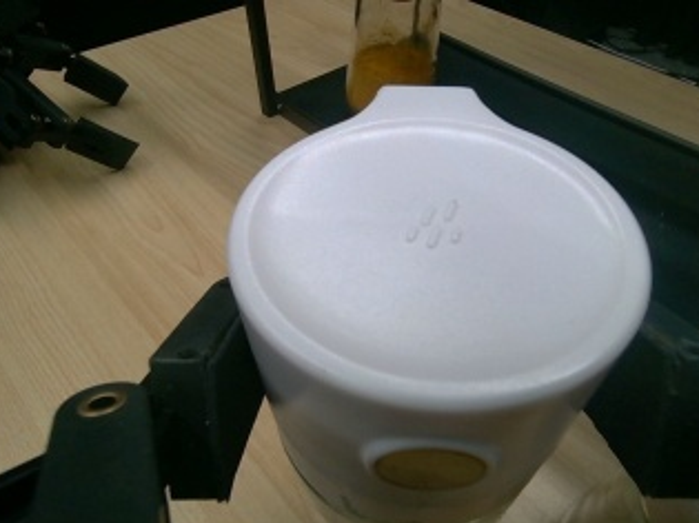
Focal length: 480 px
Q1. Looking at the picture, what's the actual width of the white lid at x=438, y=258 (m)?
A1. ~0.058 m.

